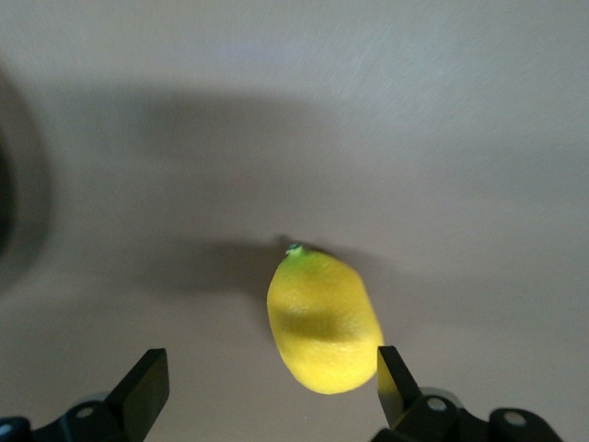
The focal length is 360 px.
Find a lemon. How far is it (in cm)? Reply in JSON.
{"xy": [324, 322], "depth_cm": 17.6}
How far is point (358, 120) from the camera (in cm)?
19.7
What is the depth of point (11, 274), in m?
0.23
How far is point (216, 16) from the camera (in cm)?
18.0
